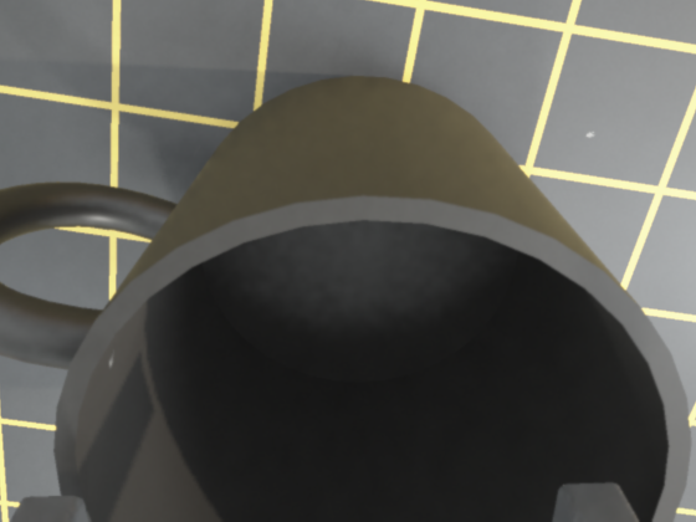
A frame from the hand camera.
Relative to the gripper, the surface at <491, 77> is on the right.
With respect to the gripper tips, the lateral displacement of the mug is 0.4 cm to the right.
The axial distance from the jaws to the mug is 8.1 cm.
